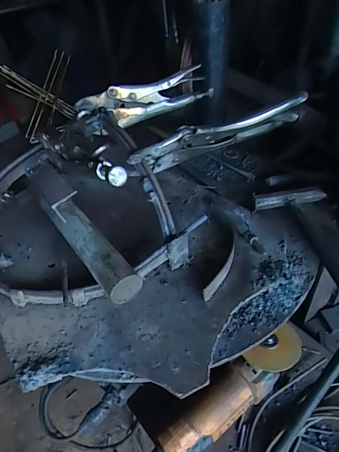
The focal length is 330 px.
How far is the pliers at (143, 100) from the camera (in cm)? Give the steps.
Edge pixels: (76, 113), (201, 66)
Physical span across the line of sight ≈ 16.8 cm
Span in pixels = √((201 - 76)² + (113 - 66)²) = 134 px
Distance from the camera = focal length · physical span / span in pixels = 330 · 16.8 / 134 = 41.4 cm
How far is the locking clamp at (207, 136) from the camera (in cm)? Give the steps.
Edge pixels: (127, 163), (308, 96)
Physical span across the line of sight ≈ 20.4 cm
Span in pixels = √((308 - 127)² + (163 - 96)²) = 193 px
Distance from the camera = focal length · physical span / span in pixels = 330 · 20.4 / 193 = 34.9 cm
